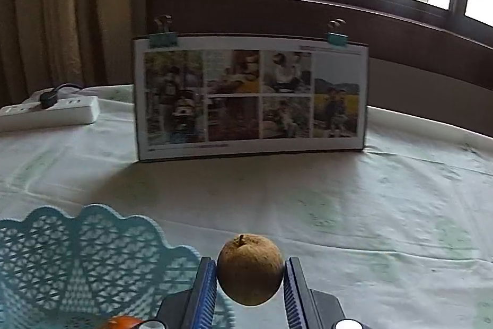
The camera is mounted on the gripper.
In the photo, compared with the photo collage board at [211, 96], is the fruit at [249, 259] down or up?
Down.

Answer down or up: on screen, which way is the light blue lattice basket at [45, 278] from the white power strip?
Down.

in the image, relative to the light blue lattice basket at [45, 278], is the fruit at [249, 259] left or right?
Right.

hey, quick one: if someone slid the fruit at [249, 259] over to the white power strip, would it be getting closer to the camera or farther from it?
Farther.

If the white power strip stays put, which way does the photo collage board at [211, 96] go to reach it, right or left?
Left.

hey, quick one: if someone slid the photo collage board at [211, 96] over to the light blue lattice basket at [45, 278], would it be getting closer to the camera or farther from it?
Closer.

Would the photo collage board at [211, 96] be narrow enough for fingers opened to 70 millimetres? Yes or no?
No.

